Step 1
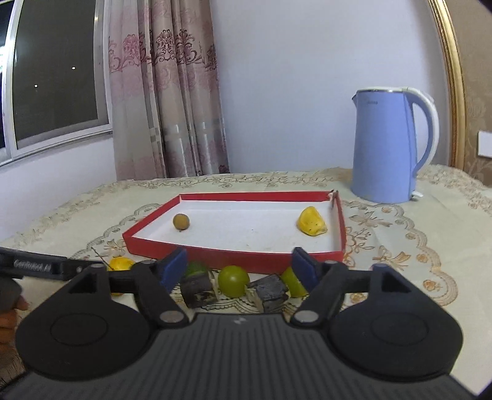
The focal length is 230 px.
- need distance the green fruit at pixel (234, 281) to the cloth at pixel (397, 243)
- 9.4 inches.
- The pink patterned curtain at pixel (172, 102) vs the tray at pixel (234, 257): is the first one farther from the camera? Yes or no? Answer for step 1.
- Yes.
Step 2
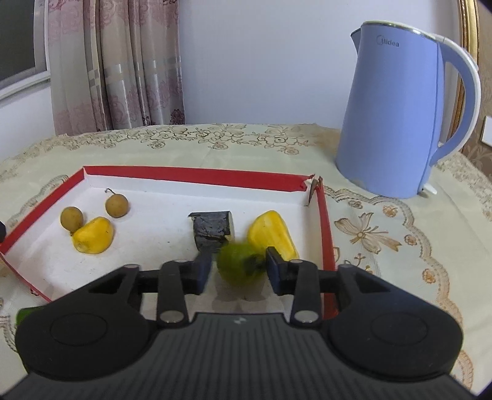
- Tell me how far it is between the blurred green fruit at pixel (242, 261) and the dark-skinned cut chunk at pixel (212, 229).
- 2.2 inches.
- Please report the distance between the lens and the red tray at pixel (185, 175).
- 10.3 inches.
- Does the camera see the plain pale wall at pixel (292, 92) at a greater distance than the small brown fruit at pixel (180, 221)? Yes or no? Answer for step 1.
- Yes.
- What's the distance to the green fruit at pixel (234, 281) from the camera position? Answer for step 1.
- 8.8 inches.
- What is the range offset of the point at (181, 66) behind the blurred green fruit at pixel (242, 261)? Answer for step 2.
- 38.2 inches.
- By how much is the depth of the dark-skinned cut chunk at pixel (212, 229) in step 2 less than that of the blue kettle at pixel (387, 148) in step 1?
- 7.6 inches.
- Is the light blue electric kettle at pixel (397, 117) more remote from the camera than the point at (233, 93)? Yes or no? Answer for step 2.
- No.
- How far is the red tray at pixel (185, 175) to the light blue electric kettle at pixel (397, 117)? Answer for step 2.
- 10.7 inches.
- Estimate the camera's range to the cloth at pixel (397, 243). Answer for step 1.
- 10.5 inches.
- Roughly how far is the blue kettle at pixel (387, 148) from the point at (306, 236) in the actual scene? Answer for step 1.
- 9.7 inches.
